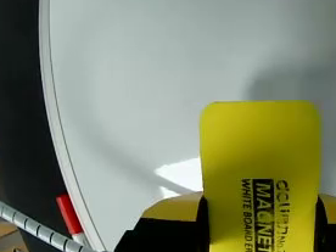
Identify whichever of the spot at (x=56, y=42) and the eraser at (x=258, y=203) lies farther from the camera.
spot at (x=56, y=42)

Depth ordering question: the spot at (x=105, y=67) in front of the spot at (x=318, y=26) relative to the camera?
No.

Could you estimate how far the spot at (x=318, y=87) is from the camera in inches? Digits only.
5.4

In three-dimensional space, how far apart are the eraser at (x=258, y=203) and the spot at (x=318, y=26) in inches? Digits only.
4.7

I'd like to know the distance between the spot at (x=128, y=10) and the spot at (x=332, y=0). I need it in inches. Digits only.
6.0

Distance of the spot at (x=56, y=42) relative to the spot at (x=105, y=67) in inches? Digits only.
2.8

